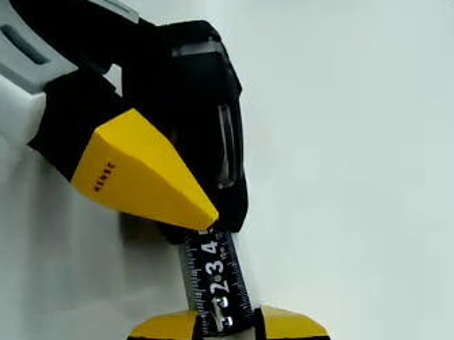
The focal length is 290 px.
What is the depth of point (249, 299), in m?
0.127
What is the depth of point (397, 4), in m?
0.341
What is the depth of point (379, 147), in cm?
17.5
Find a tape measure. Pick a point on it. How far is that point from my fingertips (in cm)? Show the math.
Where the fingertips would meet: at (226, 307), depth ≈ 12.5 cm
Tape measure: at (218, 297), depth ≈ 11.3 cm
Forward = object depth − fingertip depth = 11.3 − 12.5 = -1.2 cm
Right of the fingertips ≈ -0.4 cm
Down from the fingertips ≈ -1.1 cm
Straight-line distance = √(forward² + right² + down²) = √((-1.2)² + (-0.4)² + (-1.1)²) = 1.7 cm
